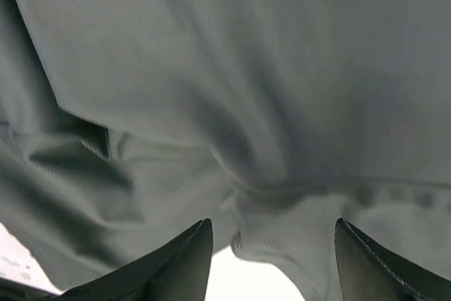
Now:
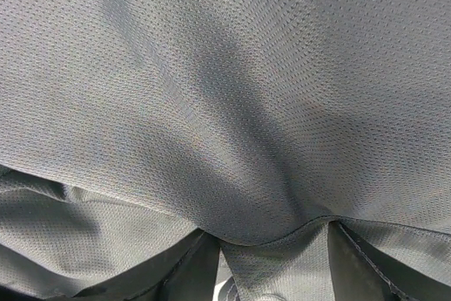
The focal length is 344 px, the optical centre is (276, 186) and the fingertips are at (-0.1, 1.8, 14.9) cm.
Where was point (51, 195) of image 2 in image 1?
[98, 153]
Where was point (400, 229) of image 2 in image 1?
[391, 183]
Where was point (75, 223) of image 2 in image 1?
[115, 180]
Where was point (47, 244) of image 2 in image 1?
[92, 195]
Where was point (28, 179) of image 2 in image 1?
[82, 135]
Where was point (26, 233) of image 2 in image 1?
[77, 182]
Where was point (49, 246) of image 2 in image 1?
[93, 196]
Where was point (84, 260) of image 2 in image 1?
[119, 212]
